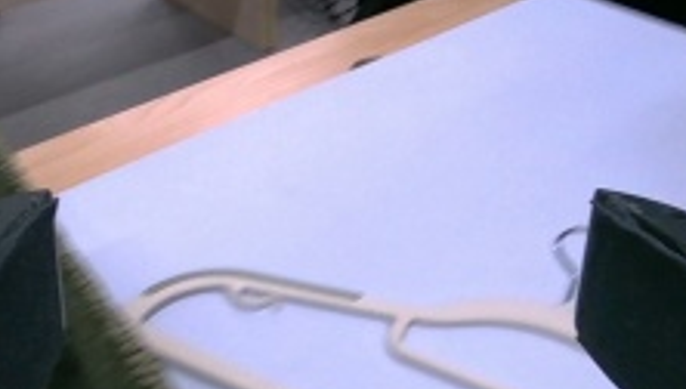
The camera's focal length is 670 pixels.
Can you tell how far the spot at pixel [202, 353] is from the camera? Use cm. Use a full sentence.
The estimated depth of the spot at pixel [202, 353] from the camera is 33.9 centimeters.

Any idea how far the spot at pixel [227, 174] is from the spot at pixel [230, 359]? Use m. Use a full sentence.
The segment joining the spot at pixel [227, 174] and the spot at pixel [230, 359] has a length of 0.157 meters.

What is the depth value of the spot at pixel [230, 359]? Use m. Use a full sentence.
In camera coordinates, the spot at pixel [230, 359] has a depth of 0.340 meters.

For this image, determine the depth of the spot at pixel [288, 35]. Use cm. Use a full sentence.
Seen from the camera, the spot at pixel [288, 35] lies at a depth of 196.9 centimeters.

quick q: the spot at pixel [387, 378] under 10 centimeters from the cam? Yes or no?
no

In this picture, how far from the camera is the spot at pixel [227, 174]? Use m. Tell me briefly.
The spot at pixel [227, 174] sits 0.460 meters from the camera.

